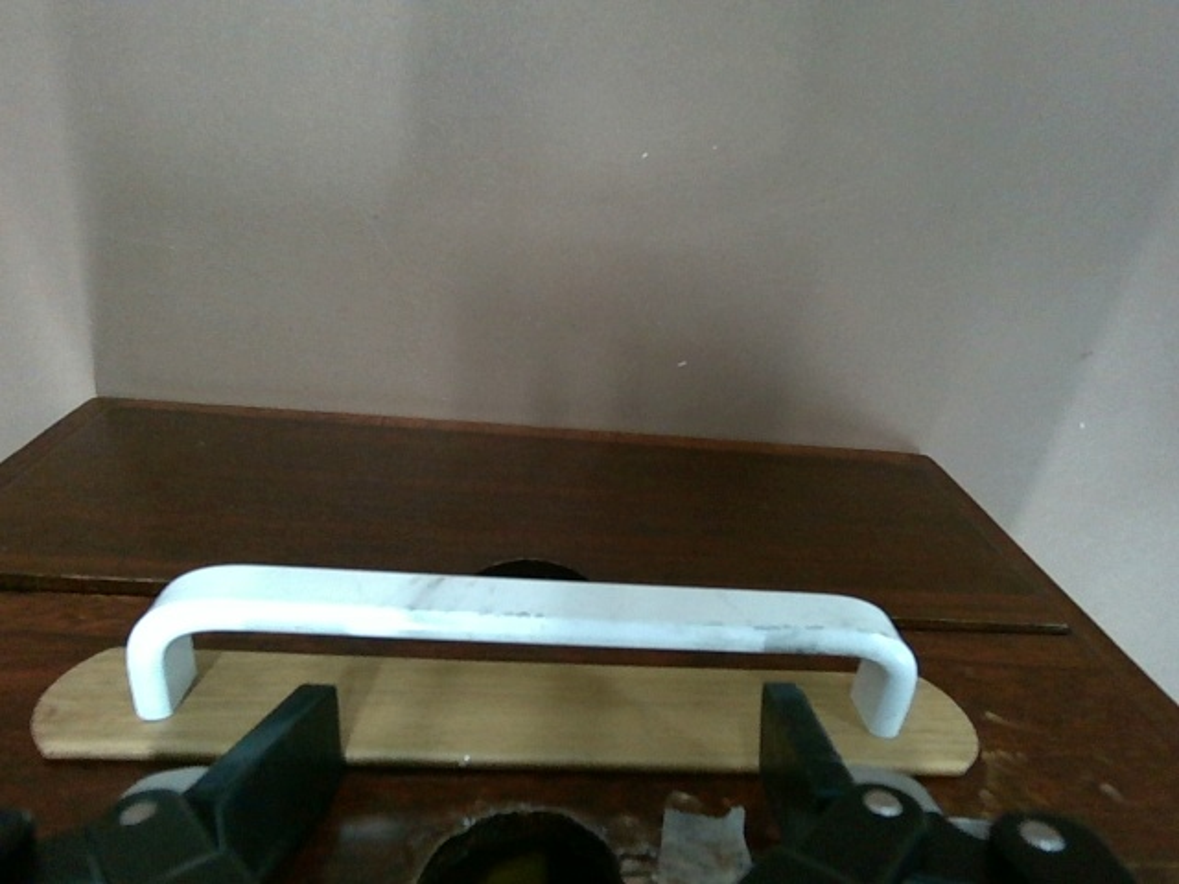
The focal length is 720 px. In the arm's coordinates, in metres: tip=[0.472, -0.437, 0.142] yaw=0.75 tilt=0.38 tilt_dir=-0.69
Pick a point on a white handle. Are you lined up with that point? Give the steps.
White handle: pixel (223, 597)
Going straight down, the gripper lands at: (550, 719)
Error right in the image ≈ -0.060 m
Error up in the image ≈ 0.044 m
Image right, in the arm's axes = (cos(yaw), sin(yaw)) = (cos(0.75), sin(0.75)) = (0.732, 0.682)
Image up, in the arm's axes = (-sin(yaw), cos(yaw)) = (-0.682, 0.732)
Move = error right × image right + error up × image up = -0.060 × (0.732, 0.682) + 0.044 × (-0.682, 0.732) = (-0.074, -0.009) m
New position = tip + move = (0.472, -0.437) + (-0.074, -0.009) = (0.398, -0.446) m
Distance to move = √((-0.074)² + (-0.009)²) = 0.075 m
Lined up (within 0.02 m)? 0.075 ≥ 0.02, so no
